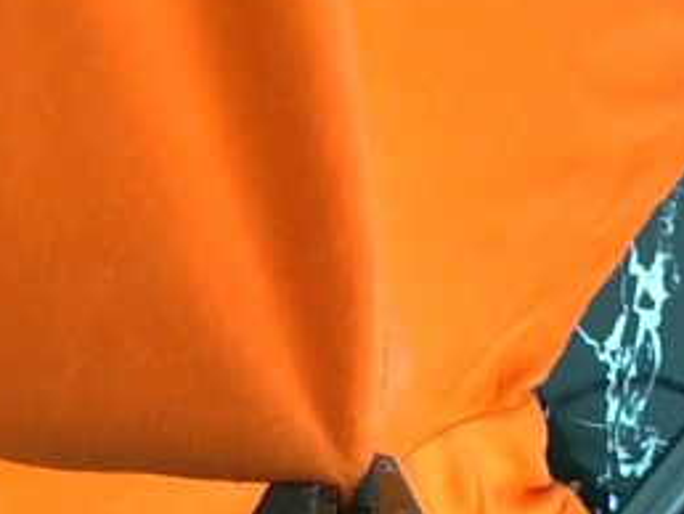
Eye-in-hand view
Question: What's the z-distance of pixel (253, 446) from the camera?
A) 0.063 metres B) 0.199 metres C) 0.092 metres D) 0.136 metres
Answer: D)

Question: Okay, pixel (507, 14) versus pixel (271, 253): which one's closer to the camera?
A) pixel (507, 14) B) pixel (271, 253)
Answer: B)

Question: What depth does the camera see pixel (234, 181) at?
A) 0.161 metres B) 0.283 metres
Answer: A)

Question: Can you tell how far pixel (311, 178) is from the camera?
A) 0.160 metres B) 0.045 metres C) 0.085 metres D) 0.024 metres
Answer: A)

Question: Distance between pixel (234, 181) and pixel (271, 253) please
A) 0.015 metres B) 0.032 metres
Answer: A)

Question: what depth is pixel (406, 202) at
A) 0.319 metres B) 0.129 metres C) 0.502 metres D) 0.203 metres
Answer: A)

